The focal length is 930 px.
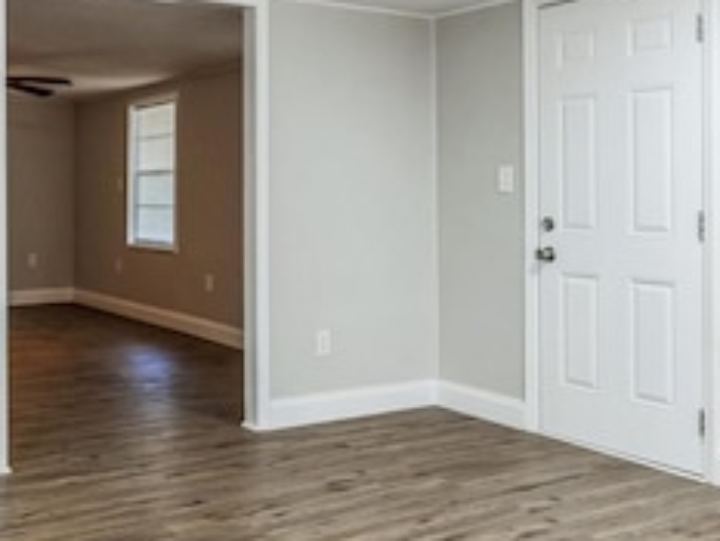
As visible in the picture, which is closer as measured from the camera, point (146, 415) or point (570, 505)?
point (570, 505)

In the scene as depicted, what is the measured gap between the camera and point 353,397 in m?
5.25

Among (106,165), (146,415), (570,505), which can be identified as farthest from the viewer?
(106,165)

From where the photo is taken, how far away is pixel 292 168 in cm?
495

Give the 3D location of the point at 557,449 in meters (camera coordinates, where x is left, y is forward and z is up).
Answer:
(-0.92, 4.77, -0.85)

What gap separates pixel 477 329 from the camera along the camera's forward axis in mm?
5348

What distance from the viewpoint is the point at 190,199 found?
8.14 m

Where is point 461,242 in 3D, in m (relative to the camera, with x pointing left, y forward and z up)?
(-0.54, 5.39, 0.17)

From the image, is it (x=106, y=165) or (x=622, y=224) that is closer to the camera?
(x=622, y=224)

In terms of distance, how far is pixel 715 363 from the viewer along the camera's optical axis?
14.1 ft

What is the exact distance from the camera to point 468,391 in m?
5.42

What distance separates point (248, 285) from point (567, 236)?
1641 mm

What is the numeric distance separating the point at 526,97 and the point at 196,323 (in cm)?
412

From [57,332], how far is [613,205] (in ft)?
17.0

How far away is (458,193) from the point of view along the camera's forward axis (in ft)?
17.6

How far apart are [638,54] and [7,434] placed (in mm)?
3451

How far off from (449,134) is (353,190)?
0.67 m

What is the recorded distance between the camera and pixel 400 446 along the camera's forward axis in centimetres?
470

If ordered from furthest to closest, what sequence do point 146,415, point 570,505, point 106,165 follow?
point 106,165, point 146,415, point 570,505

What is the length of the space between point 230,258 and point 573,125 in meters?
3.68

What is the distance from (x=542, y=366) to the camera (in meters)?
5.01

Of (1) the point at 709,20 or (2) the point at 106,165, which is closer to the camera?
(1) the point at 709,20

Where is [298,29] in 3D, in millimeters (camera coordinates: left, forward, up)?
(349, 4909, 1307)
